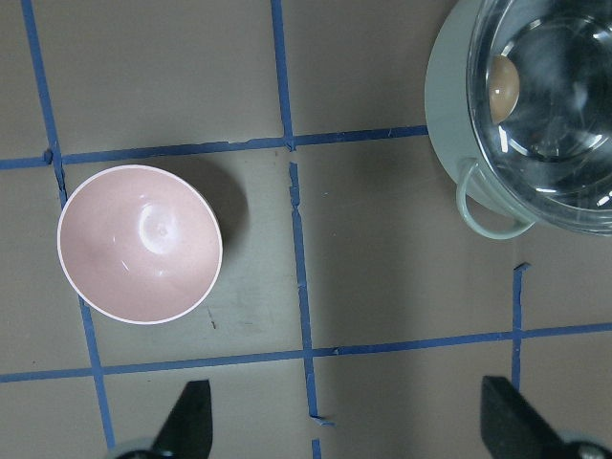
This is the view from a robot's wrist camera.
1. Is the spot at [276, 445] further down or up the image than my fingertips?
down
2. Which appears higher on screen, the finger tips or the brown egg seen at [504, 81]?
the brown egg seen at [504, 81]
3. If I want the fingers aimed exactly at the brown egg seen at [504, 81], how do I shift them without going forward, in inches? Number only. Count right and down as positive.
+6.3, -6.4
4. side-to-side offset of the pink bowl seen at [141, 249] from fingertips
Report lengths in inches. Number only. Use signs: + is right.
-7.4
